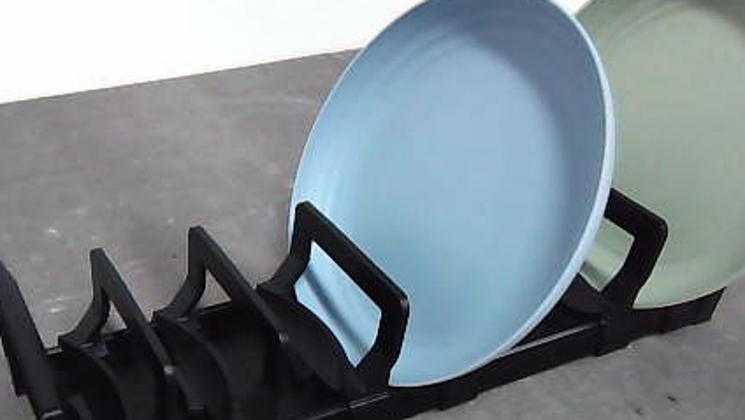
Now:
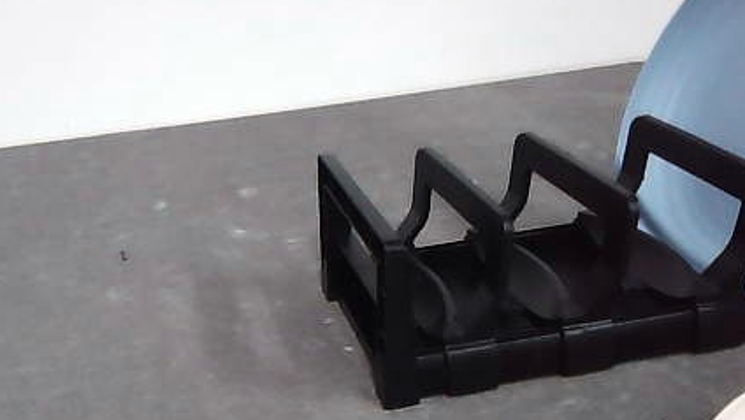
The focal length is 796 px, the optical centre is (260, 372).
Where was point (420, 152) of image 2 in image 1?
[93, 252]
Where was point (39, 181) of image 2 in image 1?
out of view
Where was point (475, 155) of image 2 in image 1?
[173, 183]
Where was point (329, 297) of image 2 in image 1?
[18, 391]
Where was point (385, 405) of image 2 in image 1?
out of view
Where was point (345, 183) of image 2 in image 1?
[8, 305]
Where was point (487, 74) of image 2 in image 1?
[189, 65]
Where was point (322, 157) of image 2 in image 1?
out of view
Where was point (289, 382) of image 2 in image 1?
out of view
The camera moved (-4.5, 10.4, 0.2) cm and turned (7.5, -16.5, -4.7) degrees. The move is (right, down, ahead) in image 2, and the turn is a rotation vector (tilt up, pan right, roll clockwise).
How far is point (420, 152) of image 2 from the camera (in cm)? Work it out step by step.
Same point in image 1: (93, 252)
Lens distortion: small
Without the rotation = (93, 252) rotated by (-7.5, 16.5, 4.7) degrees = (331, 355)
Shift in y = 355 - 152 = 203 px
Pixels from centre = 355 - 372 = -17 px
Depth = (focal length * move down - pixels from centre * move ahead) / shift = (796 * 10.4 - (-17) * 0.2) / 203 = (8278.4 - (-3.4)) / 203 = 8281.8 / 203 = 40.8 cm
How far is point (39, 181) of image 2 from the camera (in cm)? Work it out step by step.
Same point in image 1: out of view, so can't triangulate
Depth ~ 64.2 cm
